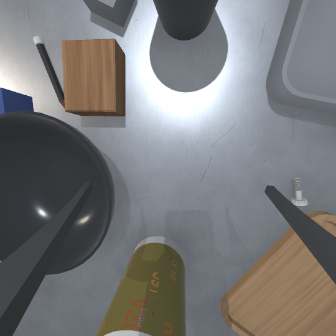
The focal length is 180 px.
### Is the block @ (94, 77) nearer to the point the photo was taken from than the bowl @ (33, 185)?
Yes

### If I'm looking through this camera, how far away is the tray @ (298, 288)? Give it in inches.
8.4 inches

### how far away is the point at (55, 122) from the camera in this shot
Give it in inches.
6.6 inches

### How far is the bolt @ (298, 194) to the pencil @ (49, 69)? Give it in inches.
12.2 inches

